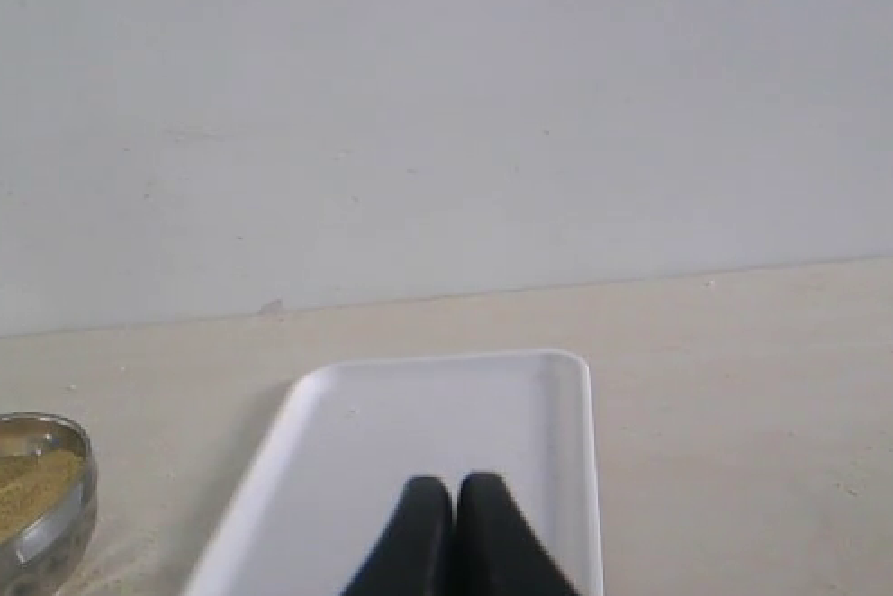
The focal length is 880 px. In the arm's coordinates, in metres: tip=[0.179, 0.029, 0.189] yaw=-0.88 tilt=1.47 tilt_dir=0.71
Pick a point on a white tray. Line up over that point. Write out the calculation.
White tray: at (360, 427)
Spot straight below the gripper: below the image
Gap right in the image ≈ -0.090 m
Gap up in the image ≈ 0.364 m
Image right, in the arm's axes = (cos(yaw), sin(yaw)) = (cos(-0.88), sin(-0.88)) = (0.637, -0.771)
Image up, in the arm's axes = (-sin(yaw), cos(yaw)) = (0.771, 0.637)
Move = gap right × image right + gap up × image up = -0.090 × (0.637, -0.771) + 0.364 × (0.771, 0.637) = (0.223, 0.301) m
New position = tip + move = (0.179, 0.029) + (0.223, 0.301) = (0.402, 0.330) m
Length of the move = √(0.223² + 0.301²) = 0.375 m
Already lined up (within 0.02 m)? 0.375 ≥ 0.02, so no
